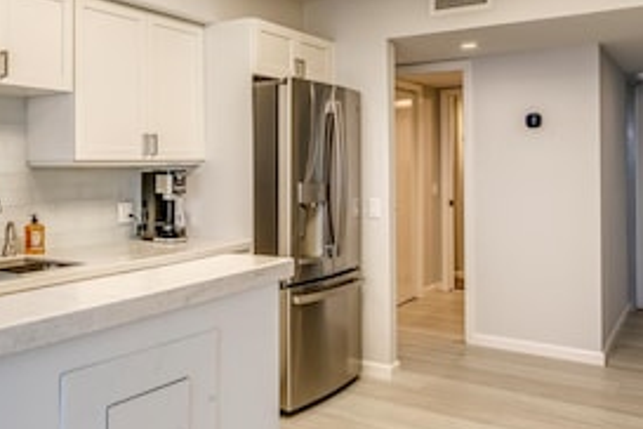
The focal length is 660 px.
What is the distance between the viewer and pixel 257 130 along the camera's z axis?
3.83m

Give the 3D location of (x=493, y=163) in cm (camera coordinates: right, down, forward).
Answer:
(126, -42, 558)

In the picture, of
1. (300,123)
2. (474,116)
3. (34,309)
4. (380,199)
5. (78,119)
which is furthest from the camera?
(474,116)

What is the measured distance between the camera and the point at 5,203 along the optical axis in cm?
301

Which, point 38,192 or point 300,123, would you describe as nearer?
point 38,192

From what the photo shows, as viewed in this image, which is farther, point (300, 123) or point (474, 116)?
point (474, 116)

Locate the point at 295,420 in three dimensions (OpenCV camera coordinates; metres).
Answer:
(-0.18, 1.12, 3.83)

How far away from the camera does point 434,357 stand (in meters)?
5.23

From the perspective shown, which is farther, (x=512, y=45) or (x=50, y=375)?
(x=512, y=45)

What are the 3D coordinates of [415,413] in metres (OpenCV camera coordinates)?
(0.47, 1.10, 4.06)

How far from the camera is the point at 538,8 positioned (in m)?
4.09

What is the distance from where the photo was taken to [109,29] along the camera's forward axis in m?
3.17

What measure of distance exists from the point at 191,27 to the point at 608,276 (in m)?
3.59

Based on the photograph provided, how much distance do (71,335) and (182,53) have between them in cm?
293

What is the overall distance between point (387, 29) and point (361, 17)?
0.71 feet

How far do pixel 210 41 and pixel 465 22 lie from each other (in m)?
1.58

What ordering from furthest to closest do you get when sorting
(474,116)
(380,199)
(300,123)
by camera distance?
(474,116) → (380,199) → (300,123)

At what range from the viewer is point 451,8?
430cm

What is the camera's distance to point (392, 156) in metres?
4.70

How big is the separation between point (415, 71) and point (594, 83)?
1238 mm

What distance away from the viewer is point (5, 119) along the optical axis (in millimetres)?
2994

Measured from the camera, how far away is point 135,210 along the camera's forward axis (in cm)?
385

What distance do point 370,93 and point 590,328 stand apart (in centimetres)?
226
